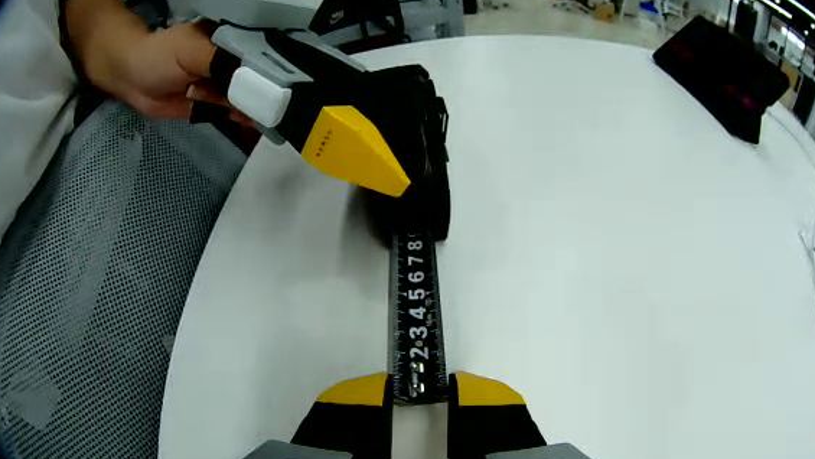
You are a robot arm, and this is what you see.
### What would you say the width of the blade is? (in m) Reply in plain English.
0.021 meters, roughly.

